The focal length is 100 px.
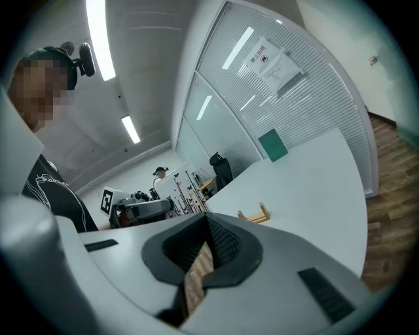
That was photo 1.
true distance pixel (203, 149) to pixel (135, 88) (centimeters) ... 252
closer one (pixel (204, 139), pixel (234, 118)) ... pixel (234, 118)
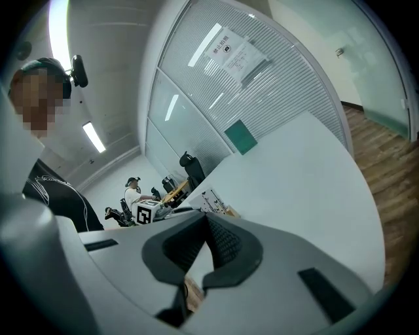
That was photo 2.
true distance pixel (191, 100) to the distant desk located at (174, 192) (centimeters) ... 167
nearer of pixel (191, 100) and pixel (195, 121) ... pixel (191, 100)
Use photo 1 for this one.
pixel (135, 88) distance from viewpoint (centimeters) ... 187
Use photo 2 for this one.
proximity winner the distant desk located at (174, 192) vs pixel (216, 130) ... pixel (216, 130)
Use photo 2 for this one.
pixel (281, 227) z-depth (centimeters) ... 16
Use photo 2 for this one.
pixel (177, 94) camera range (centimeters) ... 115
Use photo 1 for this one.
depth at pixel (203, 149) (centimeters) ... 229
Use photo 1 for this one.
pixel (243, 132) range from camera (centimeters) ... 123
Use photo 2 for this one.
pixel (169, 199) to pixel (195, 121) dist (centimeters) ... 147
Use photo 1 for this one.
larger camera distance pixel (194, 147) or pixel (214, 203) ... pixel (194, 147)
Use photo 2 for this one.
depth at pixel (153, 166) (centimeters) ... 382
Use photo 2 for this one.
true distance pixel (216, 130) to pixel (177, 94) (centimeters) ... 76
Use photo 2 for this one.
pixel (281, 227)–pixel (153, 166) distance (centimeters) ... 440
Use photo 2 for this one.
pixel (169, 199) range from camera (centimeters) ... 177
